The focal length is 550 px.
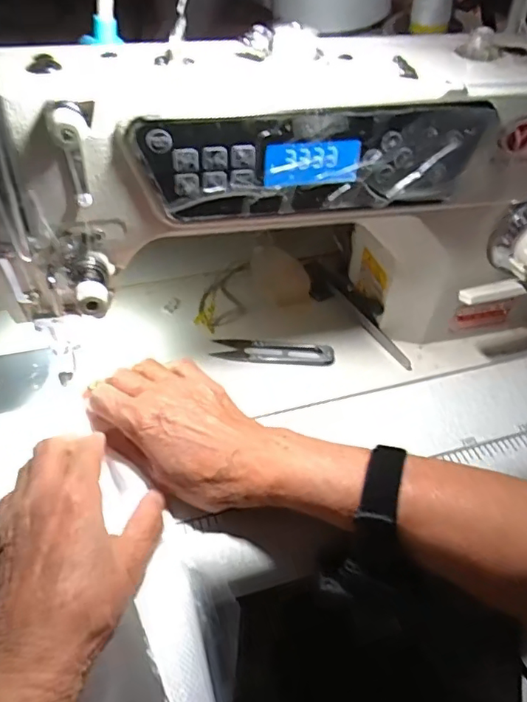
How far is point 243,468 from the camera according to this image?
324 mm

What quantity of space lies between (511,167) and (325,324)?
0.630 feet

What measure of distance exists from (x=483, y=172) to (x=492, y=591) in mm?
251

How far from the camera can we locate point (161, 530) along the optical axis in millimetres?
324

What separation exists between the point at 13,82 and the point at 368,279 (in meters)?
0.299

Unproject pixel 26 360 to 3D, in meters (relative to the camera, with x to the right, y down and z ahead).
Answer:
(-0.190, 0.008, 0.437)

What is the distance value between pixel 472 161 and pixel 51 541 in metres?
0.327

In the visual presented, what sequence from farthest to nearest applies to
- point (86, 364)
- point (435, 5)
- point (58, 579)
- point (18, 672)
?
point (435, 5)
point (86, 364)
point (58, 579)
point (18, 672)

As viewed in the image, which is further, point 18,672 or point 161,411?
point 161,411

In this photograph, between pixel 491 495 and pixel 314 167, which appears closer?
pixel 491 495

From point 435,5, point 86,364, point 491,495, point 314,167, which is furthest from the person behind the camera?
point 435,5

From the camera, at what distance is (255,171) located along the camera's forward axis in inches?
12.11

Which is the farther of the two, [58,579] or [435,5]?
[435,5]

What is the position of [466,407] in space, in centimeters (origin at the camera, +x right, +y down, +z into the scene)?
(15.5, 4.3, 41.5)

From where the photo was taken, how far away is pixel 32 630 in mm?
248

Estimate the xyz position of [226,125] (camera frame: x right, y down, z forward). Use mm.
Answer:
(-20, -119, 288)

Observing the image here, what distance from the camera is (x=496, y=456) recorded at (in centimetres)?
39.2

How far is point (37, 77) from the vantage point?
0.905 ft

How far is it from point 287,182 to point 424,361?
0.678 ft

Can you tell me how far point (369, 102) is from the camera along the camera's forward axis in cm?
29.9

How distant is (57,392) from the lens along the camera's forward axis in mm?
413

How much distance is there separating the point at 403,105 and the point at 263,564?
0.283 metres

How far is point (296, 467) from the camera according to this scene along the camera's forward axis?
317 millimetres
